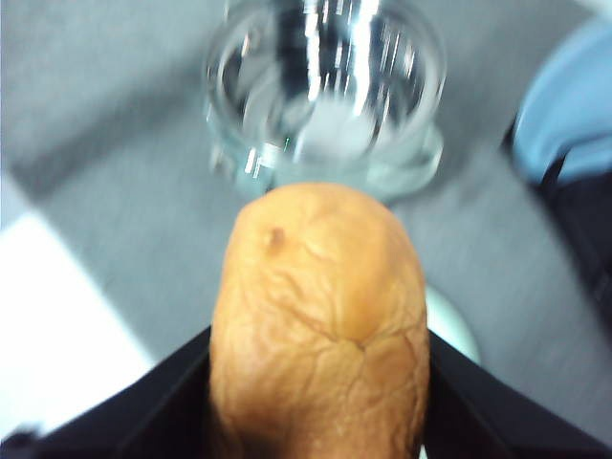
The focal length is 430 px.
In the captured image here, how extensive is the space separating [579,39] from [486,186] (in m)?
0.178

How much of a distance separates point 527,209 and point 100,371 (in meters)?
0.499

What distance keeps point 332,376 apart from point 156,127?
0.552m

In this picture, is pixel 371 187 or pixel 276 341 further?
pixel 371 187

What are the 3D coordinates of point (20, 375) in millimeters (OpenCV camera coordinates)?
(-305, 153, 449)

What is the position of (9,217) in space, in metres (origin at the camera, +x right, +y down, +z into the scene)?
(-0.367, -0.013, 0.522)

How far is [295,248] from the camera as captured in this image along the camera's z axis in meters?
0.090

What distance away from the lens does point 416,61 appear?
0.445 m

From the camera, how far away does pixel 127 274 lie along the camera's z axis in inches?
19.20

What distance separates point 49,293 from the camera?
48.3cm

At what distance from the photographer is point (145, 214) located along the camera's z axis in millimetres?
516

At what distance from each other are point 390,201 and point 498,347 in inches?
7.67

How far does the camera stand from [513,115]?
1.820 feet

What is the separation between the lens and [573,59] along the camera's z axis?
1.356 ft

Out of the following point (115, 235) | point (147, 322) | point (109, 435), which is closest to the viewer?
point (109, 435)

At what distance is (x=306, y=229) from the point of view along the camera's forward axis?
93 mm

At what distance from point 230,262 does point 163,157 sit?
491mm

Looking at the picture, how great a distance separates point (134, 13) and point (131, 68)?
0.107 meters

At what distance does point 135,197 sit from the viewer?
1.725 ft

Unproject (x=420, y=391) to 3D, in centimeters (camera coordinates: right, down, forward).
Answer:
(2.2, 3.3, 8.8)

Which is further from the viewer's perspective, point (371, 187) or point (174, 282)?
point (174, 282)

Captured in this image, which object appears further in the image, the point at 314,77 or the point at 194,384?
the point at 314,77

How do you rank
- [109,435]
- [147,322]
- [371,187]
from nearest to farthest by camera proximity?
1. [109,435]
2. [371,187]
3. [147,322]
